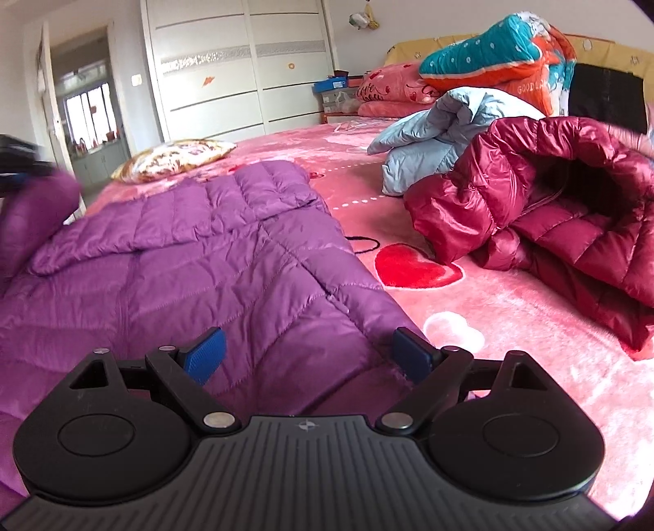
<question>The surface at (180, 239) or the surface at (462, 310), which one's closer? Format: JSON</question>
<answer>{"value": "surface at (462, 310)"}</answer>
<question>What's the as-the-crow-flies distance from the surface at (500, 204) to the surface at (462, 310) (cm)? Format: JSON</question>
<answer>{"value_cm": 10.7}</answer>
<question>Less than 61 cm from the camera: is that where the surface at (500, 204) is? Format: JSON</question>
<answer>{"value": true}</answer>
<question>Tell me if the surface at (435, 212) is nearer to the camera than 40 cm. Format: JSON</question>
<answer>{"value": true}</answer>
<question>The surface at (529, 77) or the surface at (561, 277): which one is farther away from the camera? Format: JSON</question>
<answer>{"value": "surface at (529, 77)"}</answer>
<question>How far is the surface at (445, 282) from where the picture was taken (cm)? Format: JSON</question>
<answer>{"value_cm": 27.4}</answer>
